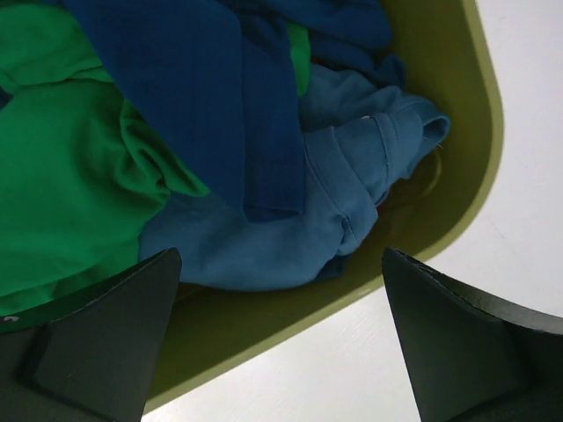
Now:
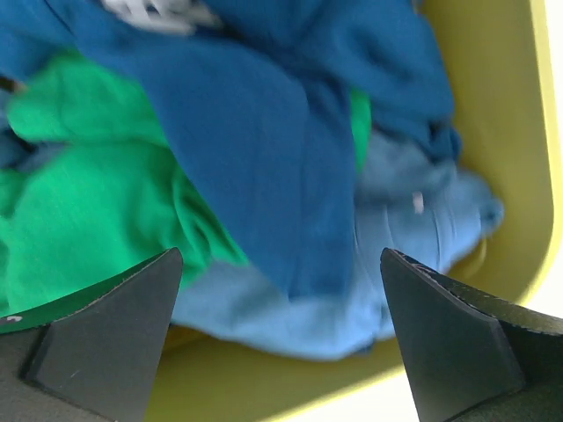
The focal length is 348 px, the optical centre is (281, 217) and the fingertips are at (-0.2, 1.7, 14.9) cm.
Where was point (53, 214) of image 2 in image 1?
[3, 163]
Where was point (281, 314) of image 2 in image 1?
[248, 244]
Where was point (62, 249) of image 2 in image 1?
[17, 195]
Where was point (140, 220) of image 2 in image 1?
[90, 156]
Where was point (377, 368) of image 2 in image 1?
[349, 285]
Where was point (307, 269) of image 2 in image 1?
[261, 188]
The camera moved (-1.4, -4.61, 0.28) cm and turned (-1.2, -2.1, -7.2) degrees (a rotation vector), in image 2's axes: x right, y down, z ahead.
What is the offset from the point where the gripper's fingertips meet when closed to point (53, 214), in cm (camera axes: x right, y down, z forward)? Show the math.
In image 1: (3, 163)
Lens distortion: small
Corrected for the turn = (3, 163) rotated by (1.2, 2.1, 7.2) degrees = (31, 124)
Disparity in y = 124 − 214 = -90 px
Pixels from centre = 124 − 217 = -93 px
Depth = (focal length × move down − pixels from centre × move ahead) ÷ disparity = (348 × (-4.61) − (-93) × 0.28) ÷ (-90) = (-1604.28 − (-26.04)) ÷ (-90) = -1578.24 ÷ (-90) = 17.5 cm
Right of the camera = (x − centre x) × depth ÷ focal length = (53 − 281) × 17.5 ÷ 348 = -11.5 cm
Down from the camera = (y − centre y) × depth ÷ focal length = (214 − 217) × 17.5 ÷ 348 = -0.2 cm
From the fingertips = (right, down, depth) − fingertips = (-11.5, -0.2, 17.5) − (-0.2, 1.7, 14.9) = (-11.3, -1.9, 2.6) cm
Would closing now pinch that exact spot? no
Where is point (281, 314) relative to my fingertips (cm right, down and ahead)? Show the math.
In image 1: (248, 244)
Lens distortion: small
Corrected for the turn = (248, 244) rotated by (1.2, 2.1, 7.2) degrees = (258, 233)
Disparity in y = 233 − 314 = -81 px
Pixels from centre = 233 − 217 = 16 px
Depth = (focal length × move down − pixels from centre × move ahead) ÷ disparity = (348 × (-4.61) − 16 × 0.28) ÷ (-81) = (-1604.28 − 4.48) ÷ (-81) = -1608.76 ÷ (-81) = 19.9 cm
Right of the camera = (x − centre x) × depth ÷ focal length = (281 − 281) × 19.9 ÷ 348 = 0.0 cm
Down from the camera = (y − centre y) × depth ÷ focal length = (314 − 217) × 19.9 ÷ 348 = 5.5 cm
From the fingertips = (right, down, depth) − fingertips = (0.0, 5.5, 19.9) − (-0.2, 1.7, 14.9) = (0.2, 3.8, 5.0) cm
Would closing now pinch that exact spot? no
